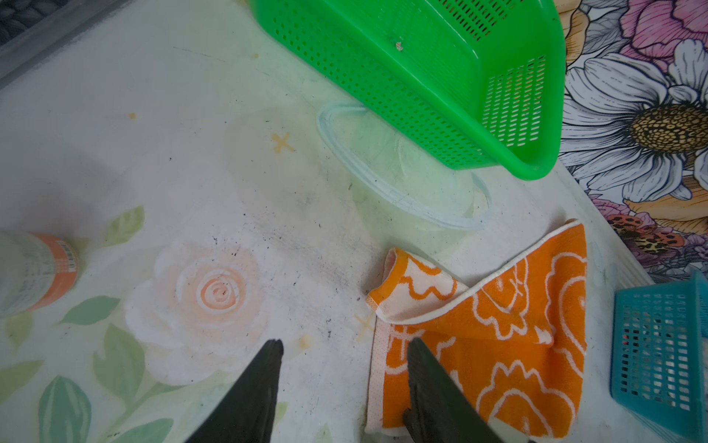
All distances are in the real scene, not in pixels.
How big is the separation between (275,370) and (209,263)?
0.452ft

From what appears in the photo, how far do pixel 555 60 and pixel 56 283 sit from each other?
50.6 centimetres

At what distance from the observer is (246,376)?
0.074 metres

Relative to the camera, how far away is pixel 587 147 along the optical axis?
46.8 cm

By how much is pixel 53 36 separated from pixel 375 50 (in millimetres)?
228

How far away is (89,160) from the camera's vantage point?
0.569 ft

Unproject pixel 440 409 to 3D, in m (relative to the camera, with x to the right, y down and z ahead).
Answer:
(0.025, 0.049, 0.066)

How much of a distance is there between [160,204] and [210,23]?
159mm

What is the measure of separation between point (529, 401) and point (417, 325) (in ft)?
0.736

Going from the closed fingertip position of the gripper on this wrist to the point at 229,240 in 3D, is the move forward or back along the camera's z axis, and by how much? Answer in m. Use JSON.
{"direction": "forward", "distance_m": 0.111}

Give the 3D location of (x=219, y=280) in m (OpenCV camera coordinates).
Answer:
(-0.100, 0.050, 0.198)

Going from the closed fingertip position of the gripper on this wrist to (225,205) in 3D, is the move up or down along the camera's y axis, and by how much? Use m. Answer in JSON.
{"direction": "up", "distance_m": 0.057}

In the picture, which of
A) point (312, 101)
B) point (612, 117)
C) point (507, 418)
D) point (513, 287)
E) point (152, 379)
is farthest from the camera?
point (612, 117)

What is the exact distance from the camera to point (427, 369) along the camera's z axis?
0.076 meters

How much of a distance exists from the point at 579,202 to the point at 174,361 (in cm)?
66.8

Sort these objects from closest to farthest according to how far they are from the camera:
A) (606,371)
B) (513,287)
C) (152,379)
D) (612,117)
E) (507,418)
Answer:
(152,379) < (507,418) < (513,287) < (612,117) < (606,371)

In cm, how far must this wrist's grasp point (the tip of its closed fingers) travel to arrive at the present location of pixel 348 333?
15.7

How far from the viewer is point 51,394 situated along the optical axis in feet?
0.494

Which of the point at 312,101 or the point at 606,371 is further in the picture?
the point at 606,371

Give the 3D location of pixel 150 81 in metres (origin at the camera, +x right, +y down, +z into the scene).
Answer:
(-0.154, -0.097, 0.197)

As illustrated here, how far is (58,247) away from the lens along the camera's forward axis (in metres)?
0.148

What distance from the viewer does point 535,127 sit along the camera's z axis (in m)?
0.288

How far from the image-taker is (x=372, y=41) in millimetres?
175

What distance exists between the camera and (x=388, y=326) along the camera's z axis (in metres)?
0.257

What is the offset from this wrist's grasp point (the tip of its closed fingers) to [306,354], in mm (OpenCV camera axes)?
(-33, 66, 125)

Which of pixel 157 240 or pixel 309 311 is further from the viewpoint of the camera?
pixel 309 311

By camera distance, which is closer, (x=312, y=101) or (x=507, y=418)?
(x=312, y=101)
